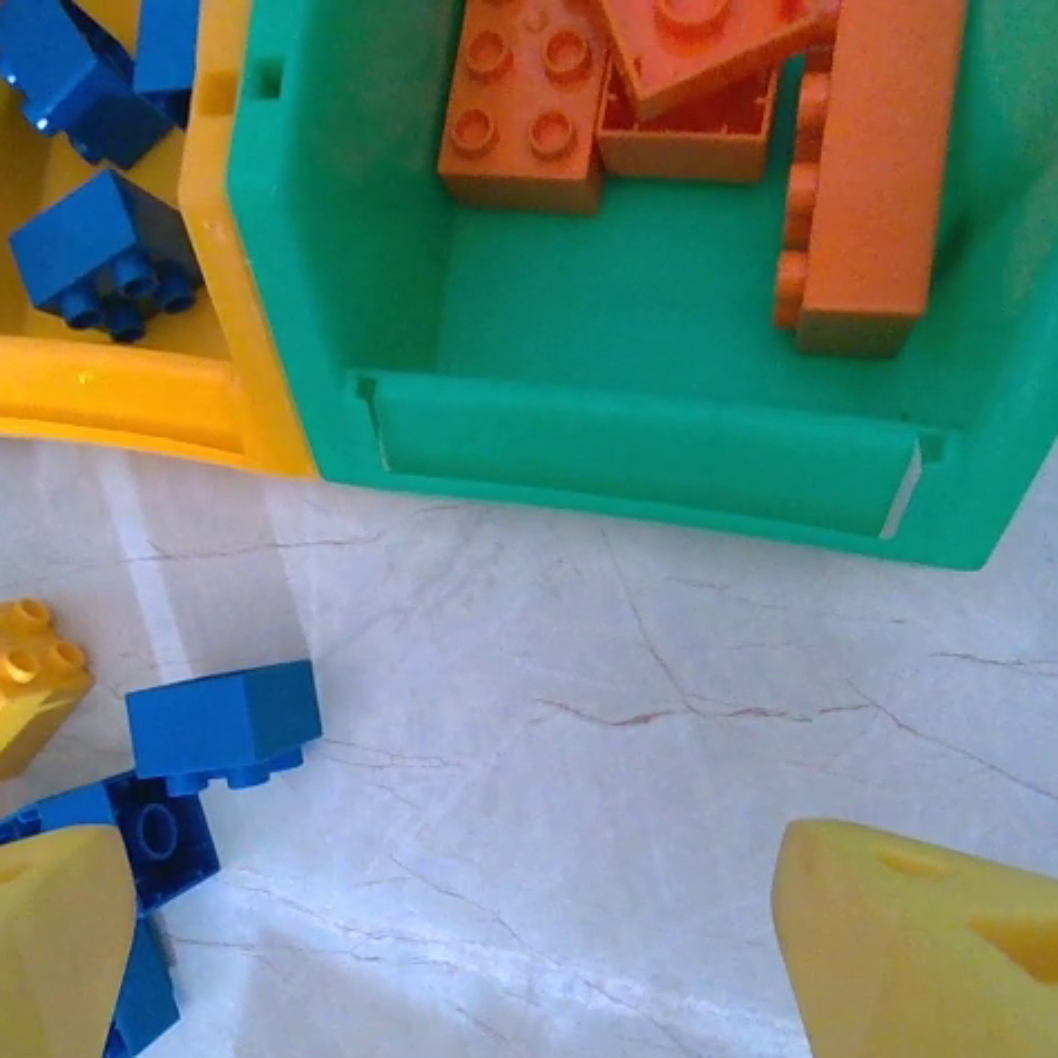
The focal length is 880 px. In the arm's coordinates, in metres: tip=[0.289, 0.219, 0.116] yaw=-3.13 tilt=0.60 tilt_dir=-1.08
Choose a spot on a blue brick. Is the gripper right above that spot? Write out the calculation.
Blue brick: pixel (239, 726)
Where the gripper would land: (593, 727)
Offset right in the picture ≈ -0.070 m
Offset up in the picture ≈ 0.003 m
Picture right, in the arm's axes = (cos(yaw), sin(yaw)) = (cos(-3.13), sin(-3.13)) = (-1.000, -0.012)
Picture up, in the arm's axes = (-sin(yaw), cos(yaw)) = (0.012, -1.000)
Move = offset right × picture right + offset up × picture up = -0.070 × (-1.000, -0.012) + 0.003 × (0.012, -1.000) = (0.070, -0.002) m
Goal = tip + move = (0.289, 0.219) + (0.070, -0.002) = (0.359, 0.217) m
Distance to move = √(0.070² + (-0.002)²) = 0.070 m
Lined up (within 0.02 m)? 0.070 ≥ 0.02, so no
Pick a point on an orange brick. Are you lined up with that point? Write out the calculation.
Orange brick: pixel (710, 139)
Where the gripper would land: (593, 727)
Offset right in the picture ≈ 0.029 m
Offset up in the picture ≈ 0.115 m
Picture right, in the arm's axes = (cos(yaw), sin(yaw)) = (cos(-3.13), sin(-3.13)) = (-1.000, -0.012)
Picture up, in the arm's axes = (-sin(yaw), cos(yaw)) = (0.012, -1.000)
Move = offset right × picture right + offset up × picture up = 0.029 × (-1.000, -0.012) + 0.115 × (0.012, -1.000) = (-0.028, -0.115) m
Goal = tip + move = (0.289, 0.219) + (-0.028, -0.115) = (0.261, 0.104) m
Distance to move = √((-0.028)² + (-0.115)²) = 0.118 m
Lined up (within 0.02 m)? 0.118 ≥ 0.02, so no
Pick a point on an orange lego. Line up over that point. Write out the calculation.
Orange lego: pixel (518, 139)
Where the gripper would land: (593, 727)
Offset right in the picture ≈ -0.008 m
Offset up in the picture ≈ 0.121 m
Picture right, in the arm's axes = (cos(yaw), sin(yaw)) = (cos(-3.13), sin(-3.13)) = (-1.000, -0.012)
Picture up, in the arm's axes = (-sin(yaw), cos(yaw)) = (0.012, -1.000)
Move = offset right × picture right + offset up × picture up = -0.008 × (-1.000, -0.012) + 0.121 × (0.012, -1.000) = (0.009, -0.121) m
Goal = tip + move = (0.289, 0.219) + (0.009, -0.121) = (0.298, 0.098) m
Distance to move = √(0.009² + (-0.121)²) = 0.121 m
Already lined up (within 0.02 m)? 0.121 ≥ 0.02, so no
